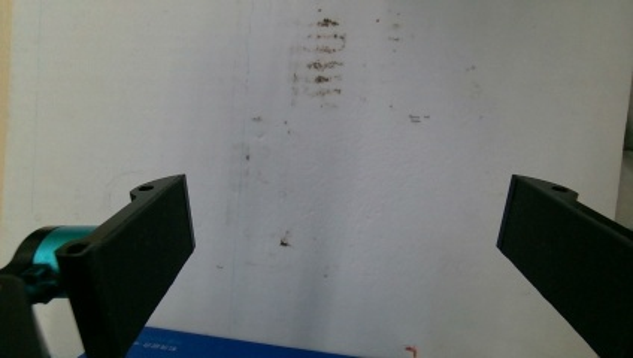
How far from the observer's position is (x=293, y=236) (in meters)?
0.265

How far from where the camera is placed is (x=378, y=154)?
0.260 m

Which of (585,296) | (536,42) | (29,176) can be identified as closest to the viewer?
(585,296)

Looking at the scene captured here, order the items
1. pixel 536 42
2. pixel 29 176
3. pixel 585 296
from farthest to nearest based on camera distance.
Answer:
pixel 29 176
pixel 536 42
pixel 585 296

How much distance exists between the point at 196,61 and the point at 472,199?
250mm

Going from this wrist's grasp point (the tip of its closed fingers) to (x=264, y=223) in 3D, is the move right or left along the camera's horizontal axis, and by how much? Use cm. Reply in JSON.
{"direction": "left", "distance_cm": 5.2}

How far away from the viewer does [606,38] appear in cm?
24.9

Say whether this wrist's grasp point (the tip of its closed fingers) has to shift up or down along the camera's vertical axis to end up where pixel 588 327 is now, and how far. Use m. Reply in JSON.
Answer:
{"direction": "down", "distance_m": 0.030}

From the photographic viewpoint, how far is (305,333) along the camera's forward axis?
26.6 centimetres

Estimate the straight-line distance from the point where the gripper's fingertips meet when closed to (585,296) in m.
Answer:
0.068

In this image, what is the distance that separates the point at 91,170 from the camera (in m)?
0.272

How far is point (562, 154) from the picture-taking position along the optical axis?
0.253 m

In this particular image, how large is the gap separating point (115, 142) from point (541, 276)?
0.299 m

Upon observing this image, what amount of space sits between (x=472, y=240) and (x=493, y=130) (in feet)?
0.293

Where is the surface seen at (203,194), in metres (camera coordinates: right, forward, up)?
(-0.093, 0.268, -0.013)

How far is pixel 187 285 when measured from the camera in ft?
0.884

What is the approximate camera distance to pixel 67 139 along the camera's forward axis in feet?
0.894

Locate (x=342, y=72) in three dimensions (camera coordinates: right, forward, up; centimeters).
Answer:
(2.1, 25.9, 8.6)

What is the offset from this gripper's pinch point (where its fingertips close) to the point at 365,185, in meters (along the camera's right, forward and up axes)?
(0.029, 0.150, -0.003)

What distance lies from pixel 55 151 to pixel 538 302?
0.417 m

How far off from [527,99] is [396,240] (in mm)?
152

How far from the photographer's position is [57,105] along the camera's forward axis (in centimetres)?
27.2

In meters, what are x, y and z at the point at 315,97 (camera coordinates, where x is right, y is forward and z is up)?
(-0.001, 0.261, 0.066)

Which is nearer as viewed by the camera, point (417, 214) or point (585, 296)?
point (585, 296)

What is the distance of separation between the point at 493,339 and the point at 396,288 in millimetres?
88

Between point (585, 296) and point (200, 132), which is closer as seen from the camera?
point (585, 296)
